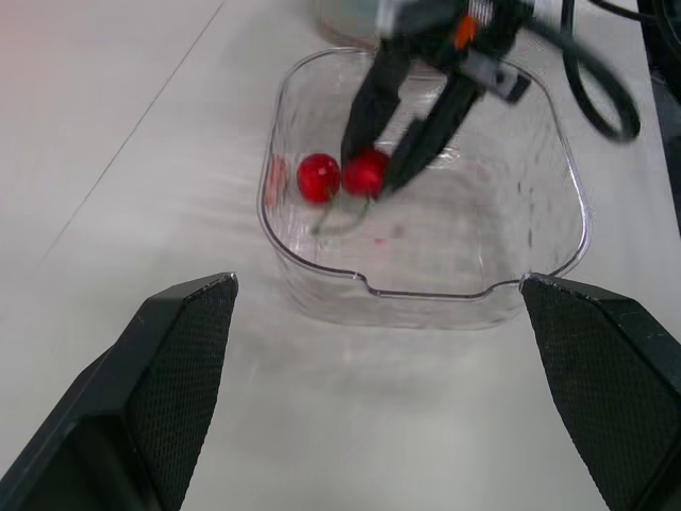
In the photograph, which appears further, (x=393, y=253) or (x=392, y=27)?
(x=393, y=253)

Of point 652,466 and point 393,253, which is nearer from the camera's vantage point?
point 652,466

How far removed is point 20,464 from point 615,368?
3.41 inches

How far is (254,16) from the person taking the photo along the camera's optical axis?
1.252 feet

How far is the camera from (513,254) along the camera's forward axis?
0.858 ft

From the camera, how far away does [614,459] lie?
2.69 inches

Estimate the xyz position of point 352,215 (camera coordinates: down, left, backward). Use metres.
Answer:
(-0.025, -0.006, -0.272)

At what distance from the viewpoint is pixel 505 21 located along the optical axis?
0.533ft

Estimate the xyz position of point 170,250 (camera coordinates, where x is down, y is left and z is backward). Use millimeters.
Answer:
(-2, 106, -256)

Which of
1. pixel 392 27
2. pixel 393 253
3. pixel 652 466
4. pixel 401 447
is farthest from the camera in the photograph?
pixel 393 253

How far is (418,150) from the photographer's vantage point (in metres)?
0.210

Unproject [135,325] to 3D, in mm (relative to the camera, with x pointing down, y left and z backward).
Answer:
(12, 34, -68)

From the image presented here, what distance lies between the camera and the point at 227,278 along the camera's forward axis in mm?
93

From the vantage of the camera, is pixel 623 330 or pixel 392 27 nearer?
pixel 623 330

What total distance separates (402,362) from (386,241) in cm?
7.7

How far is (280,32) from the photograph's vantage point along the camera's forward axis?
371 mm

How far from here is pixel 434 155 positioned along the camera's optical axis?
21.4cm

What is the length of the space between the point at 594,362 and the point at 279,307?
0.603 ft

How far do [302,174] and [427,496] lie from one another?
0.607 feet

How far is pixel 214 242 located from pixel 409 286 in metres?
0.122

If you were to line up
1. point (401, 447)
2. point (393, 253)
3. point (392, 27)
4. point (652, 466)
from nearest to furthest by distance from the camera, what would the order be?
point (652, 466)
point (392, 27)
point (401, 447)
point (393, 253)

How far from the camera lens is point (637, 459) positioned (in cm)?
6.3

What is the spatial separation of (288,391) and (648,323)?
6.93 inches
